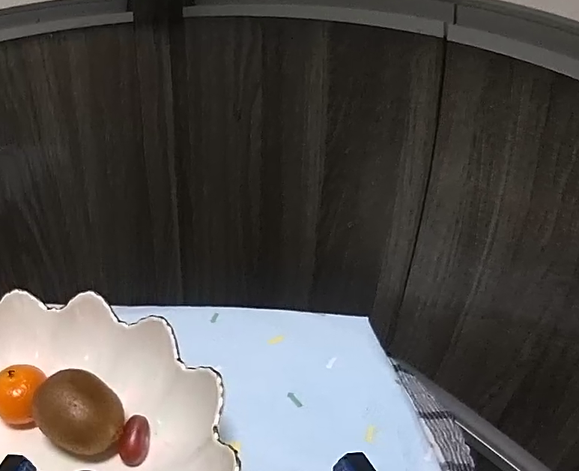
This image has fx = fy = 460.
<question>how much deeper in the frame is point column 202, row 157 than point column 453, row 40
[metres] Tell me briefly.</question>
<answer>by 0.277 metres</answer>
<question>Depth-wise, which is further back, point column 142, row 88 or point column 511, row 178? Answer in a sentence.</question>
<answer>Point column 142, row 88 lies farther out.</answer>
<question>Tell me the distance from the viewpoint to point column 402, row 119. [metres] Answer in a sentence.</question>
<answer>I'd say 0.379 metres.</answer>
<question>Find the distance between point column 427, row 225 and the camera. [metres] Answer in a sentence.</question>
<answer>The depth is 0.392 metres.</answer>
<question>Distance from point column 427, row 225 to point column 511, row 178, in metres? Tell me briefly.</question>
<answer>Straight line: 0.093 metres.</answer>
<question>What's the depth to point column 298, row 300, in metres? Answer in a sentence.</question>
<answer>Its depth is about 0.542 metres.</answer>
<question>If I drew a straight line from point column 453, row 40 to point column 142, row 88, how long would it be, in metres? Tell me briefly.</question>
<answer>Around 0.404 metres.</answer>
